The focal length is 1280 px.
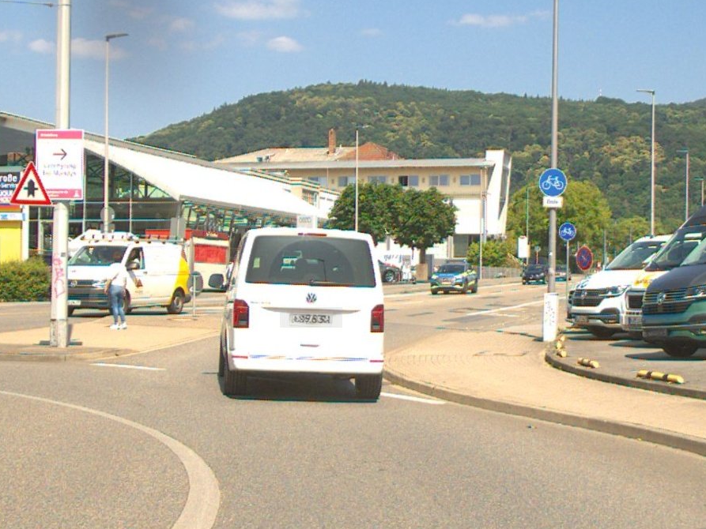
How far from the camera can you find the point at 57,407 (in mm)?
13024

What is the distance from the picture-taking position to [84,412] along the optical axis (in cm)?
1249

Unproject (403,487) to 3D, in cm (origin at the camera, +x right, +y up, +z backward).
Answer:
(35, -148, -889)

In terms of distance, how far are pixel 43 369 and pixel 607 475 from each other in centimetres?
1125

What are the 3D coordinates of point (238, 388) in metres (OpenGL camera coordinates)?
(-1.34, -1.38, -14.93)

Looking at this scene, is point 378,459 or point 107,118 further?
point 107,118

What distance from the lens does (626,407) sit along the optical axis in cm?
1376

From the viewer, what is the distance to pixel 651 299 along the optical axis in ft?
61.8

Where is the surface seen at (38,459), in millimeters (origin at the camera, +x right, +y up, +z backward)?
(-2281, -1344, -9266)

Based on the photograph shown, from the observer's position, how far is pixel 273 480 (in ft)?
29.5

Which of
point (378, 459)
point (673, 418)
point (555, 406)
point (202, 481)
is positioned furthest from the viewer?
point (555, 406)

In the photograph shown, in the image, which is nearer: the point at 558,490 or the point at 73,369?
the point at 558,490

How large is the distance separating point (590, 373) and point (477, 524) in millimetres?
9944

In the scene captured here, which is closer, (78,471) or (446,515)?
(446,515)

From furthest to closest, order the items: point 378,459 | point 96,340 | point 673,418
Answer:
point 96,340
point 673,418
point 378,459

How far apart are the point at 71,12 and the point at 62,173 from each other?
2.76m

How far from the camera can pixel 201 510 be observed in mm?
7567

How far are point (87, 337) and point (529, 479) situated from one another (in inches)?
718

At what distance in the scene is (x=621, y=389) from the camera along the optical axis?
609 inches

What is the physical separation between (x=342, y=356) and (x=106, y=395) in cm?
280

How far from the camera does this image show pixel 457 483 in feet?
30.0

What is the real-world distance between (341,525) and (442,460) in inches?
112

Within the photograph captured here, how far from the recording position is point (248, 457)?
10.0 m
